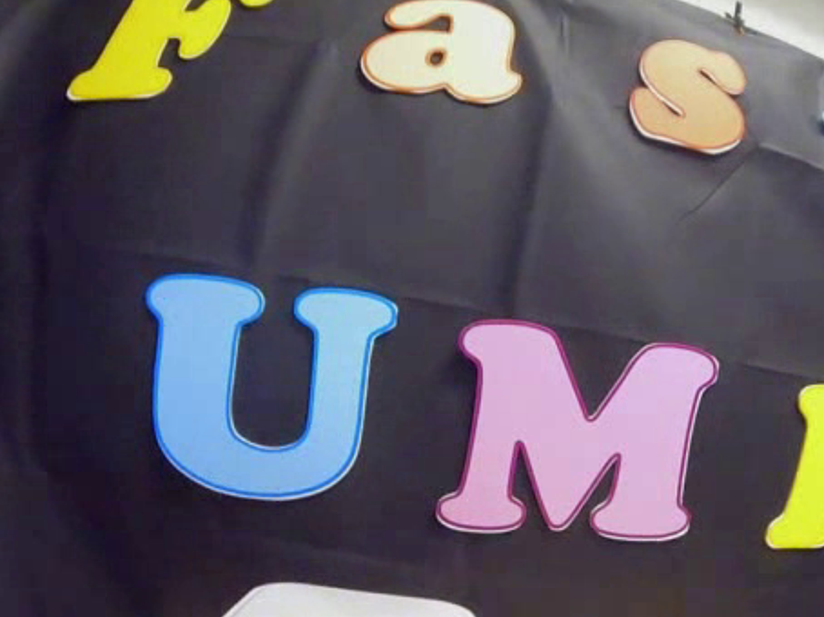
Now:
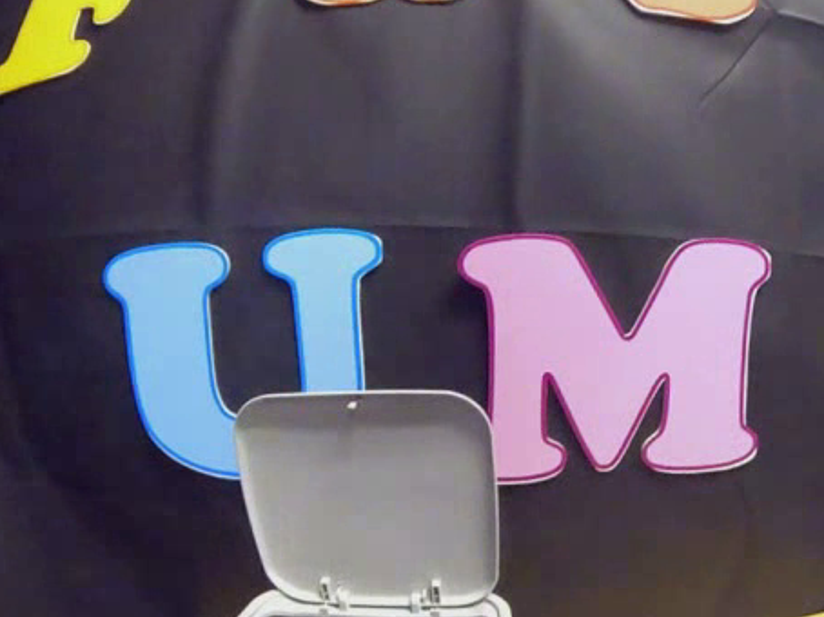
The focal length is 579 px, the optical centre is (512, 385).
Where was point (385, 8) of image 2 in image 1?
[433, 100]
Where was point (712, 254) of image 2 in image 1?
[670, 357]
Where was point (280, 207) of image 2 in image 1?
[318, 264]
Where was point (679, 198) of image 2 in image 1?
[649, 306]
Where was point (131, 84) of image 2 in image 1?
[203, 120]
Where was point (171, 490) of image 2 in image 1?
[162, 501]
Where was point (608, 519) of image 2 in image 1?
[555, 575]
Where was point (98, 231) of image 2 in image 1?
[151, 251]
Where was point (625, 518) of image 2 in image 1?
[570, 575]
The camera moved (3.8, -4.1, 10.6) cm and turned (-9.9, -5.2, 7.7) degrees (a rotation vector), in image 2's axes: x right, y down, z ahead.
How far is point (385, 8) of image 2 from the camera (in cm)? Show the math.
Match in image 1: (433, 100)
Lens distortion: too large to triangulate
Depth ≈ 53.5 cm
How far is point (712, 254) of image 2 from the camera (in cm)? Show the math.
Match in image 1: (670, 357)
Lens distortion: too large to triangulate
Depth ≈ 61.7 cm
